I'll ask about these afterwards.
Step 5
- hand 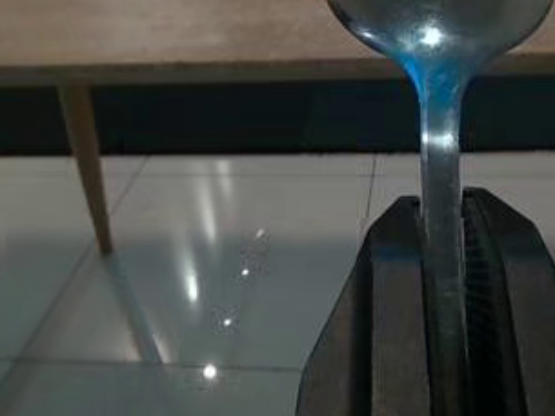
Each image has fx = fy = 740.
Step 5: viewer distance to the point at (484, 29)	0.4 feet
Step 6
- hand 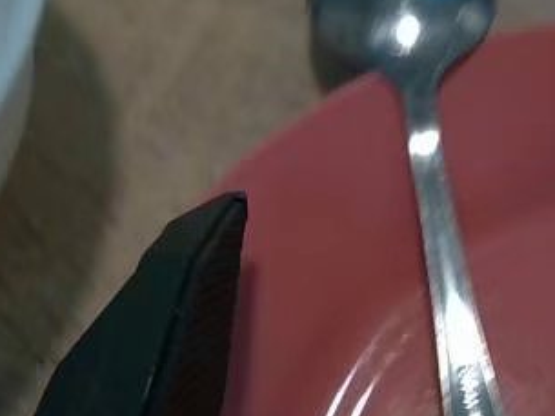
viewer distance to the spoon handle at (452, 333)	0.4 feet
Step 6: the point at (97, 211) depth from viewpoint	0.5 feet
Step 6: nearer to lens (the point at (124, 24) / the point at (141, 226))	the point at (141, 226)
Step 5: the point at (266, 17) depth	1.9 feet
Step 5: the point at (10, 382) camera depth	4.2 feet
